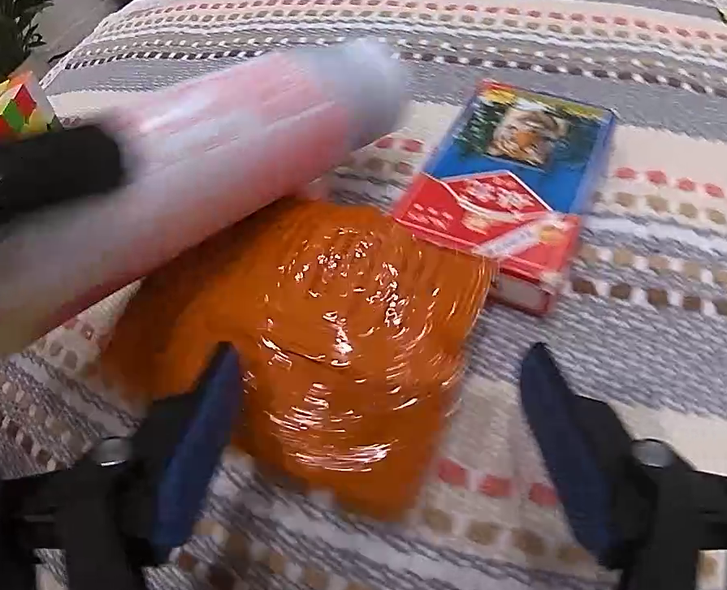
Question: Does pixel x=681, y=73 appear closer to the camera than the orange wrapper at pixel x=339, y=346 in this picture?
Answer: No.

Question: In this picture, how far from the camera is pixel x=647, y=161?
Answer: 17.2 centimeters.

Question: Pixel x=413, y=274 or pixel x=656, y=497, which one's closer?
Answer: Pixel x=656, y=497.

Question: As seen in the photo, which lies farther from the camera: pixel x=194, y=175 or pixel x=289, y=233?
Answer: Pixel x=289, y=233.

Question: For this image, determine the depth of pixel x=293, y=190.
Answer: 15.4 centimeters.

